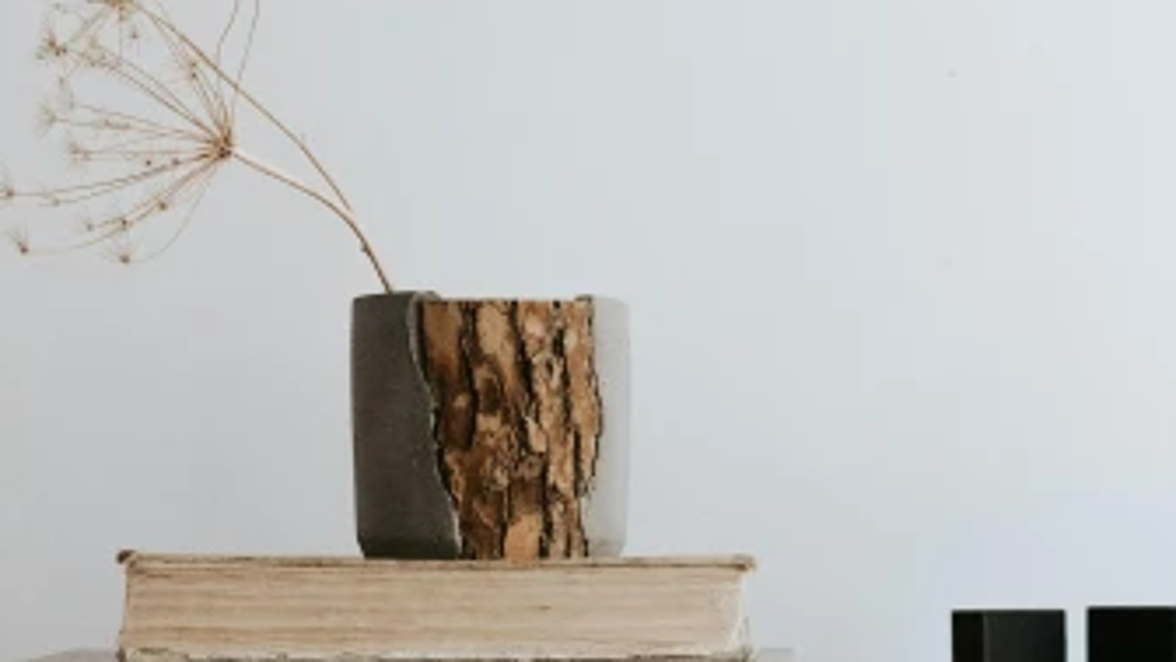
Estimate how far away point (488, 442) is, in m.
0.936
